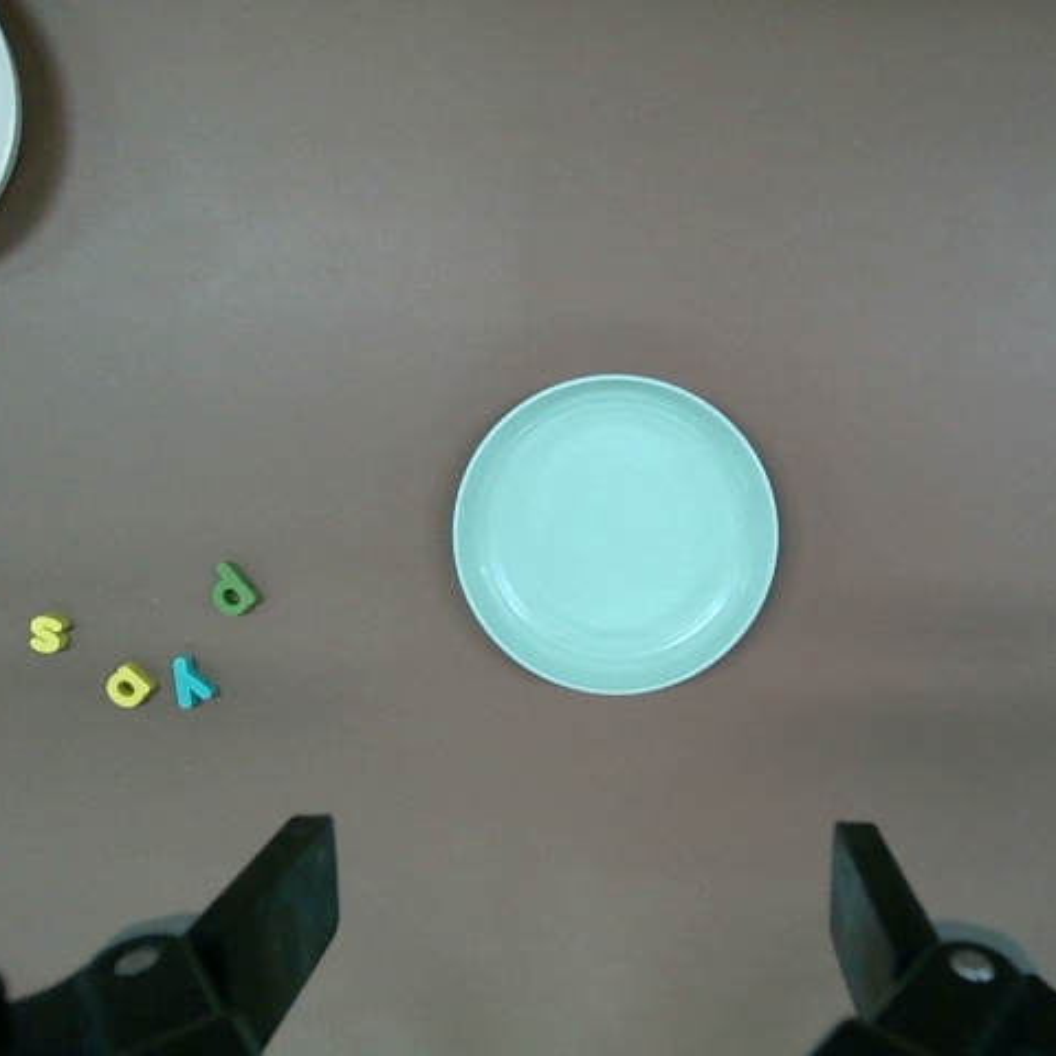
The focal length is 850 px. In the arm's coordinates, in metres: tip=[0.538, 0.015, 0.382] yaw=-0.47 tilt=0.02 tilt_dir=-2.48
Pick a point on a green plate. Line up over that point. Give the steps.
Green plate: at (617, 533)
Where the gripper would land: (629, 546)
Error right in the image ≈ -0.008 m
Error up in the image ≈ 0.008 m
Image right, in the arm's axes = (cos(yaw), sin(yaw)) = (cos(-0.47), sin(-0.47)) = (0.892, -0.453)
Image up, in the arm's axes = (-sin(yaw), cos(yaw)) = (0.453, 0.892)
Move = error right · image right + error up · image up = -0.008 · (0.892, -0.453) + 0.008 · (0.453, 0.892) = (-0.004, 0.011) m
New position = tip + move = (0.538, 0.015) + (-0.004, 0.011) = (0.534, 0.026) m
Length of the move = √((-0.004)² + 0.011²) = 0.012 m
Already lined up (within 0.02 m)? 0.012 < 0.02, so yes
